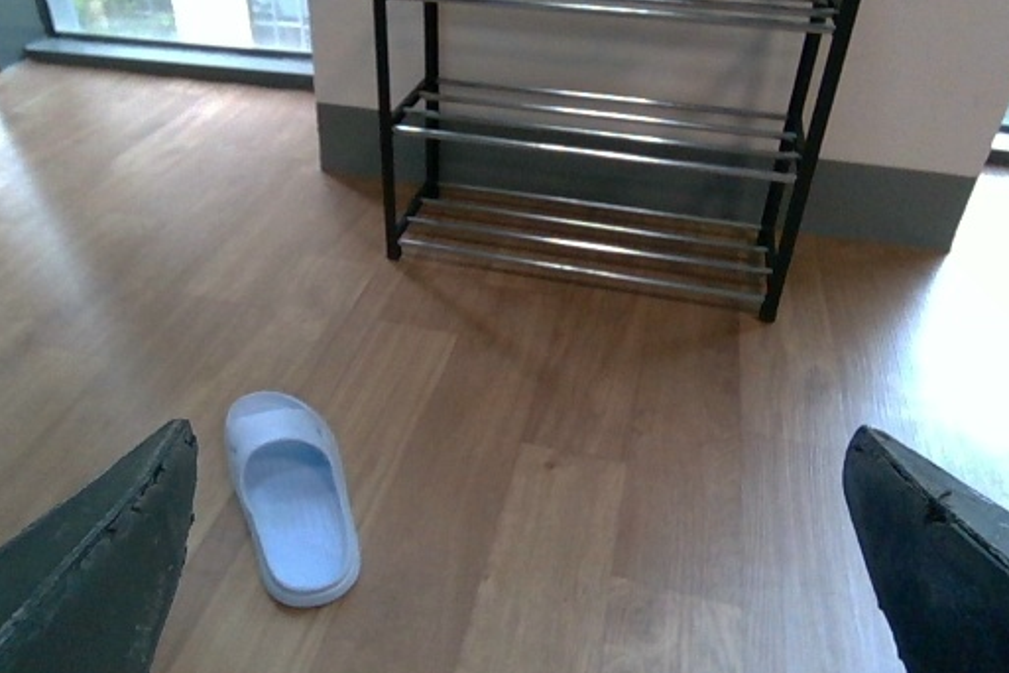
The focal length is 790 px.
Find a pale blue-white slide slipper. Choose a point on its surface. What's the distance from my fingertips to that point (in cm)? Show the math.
Where the fingertips would meet: at (518, 446), depth ≈ 10.0 cm
Pale blue-white slide slipper: at (288, 477), depth ≈ 76.0 cm
Forward = object depth − fingertip depth = 76.0 − 10.0 = 66.0 cm
Right of the fingertips ≈ -17.1 cm
Down from the fingertips ≈ 17.8 cm
Total distance = √(forward² + right² + down²) = √(66.0² + (-17.1)² + 17.8²) = 70.5 cm
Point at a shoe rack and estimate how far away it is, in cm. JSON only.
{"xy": [728, 260], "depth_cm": 109.5}
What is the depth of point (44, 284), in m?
1.033
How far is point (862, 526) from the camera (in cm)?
9.6
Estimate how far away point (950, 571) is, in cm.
8.1
